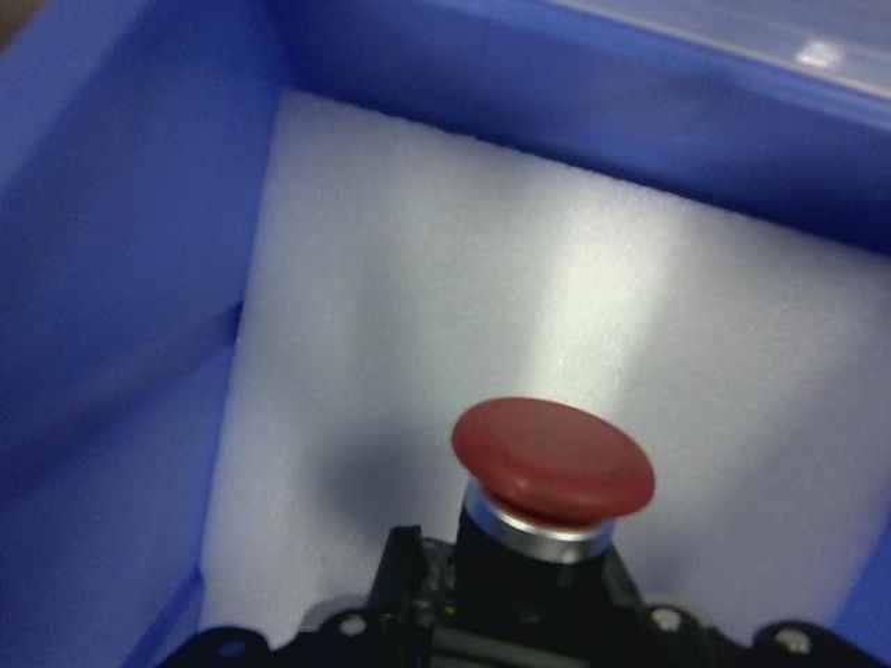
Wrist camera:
How far apart sideways are the gripper tips and the red-capped button seen at [549, 459], and in what direction, in mm? Positive means left. Answer: -8
So how far away from us is the red-capped button seen at [549, 459] in this picture, in mm? Answer: 127
